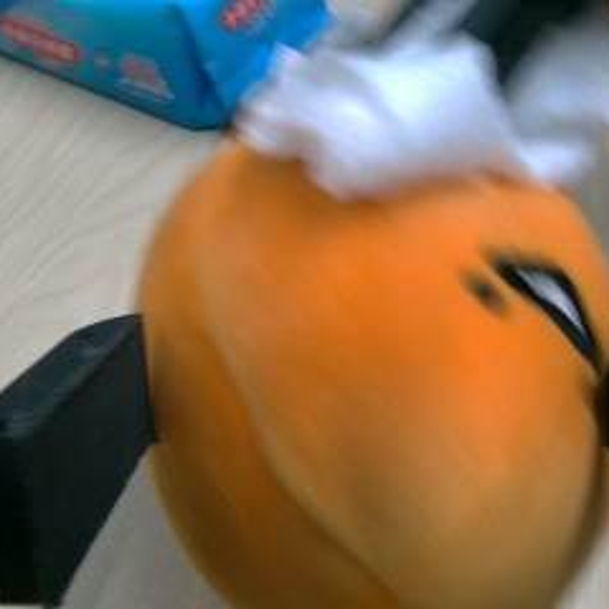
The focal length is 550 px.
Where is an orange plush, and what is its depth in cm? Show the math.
Position in the image: (381, 336)
Opposite edges: (150, 375), (602, 375)
Span in the image = 602 - 150 = 452 px
Real span ≈ 7.6 cm
Depth = focal length · real span / span in the image = 550 · 7.6 / 452 = 9.2 cm
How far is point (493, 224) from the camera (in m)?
0.103
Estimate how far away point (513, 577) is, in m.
0.084
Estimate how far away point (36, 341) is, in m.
0.198
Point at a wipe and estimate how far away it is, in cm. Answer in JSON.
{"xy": [397, 115], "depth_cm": 9.2}
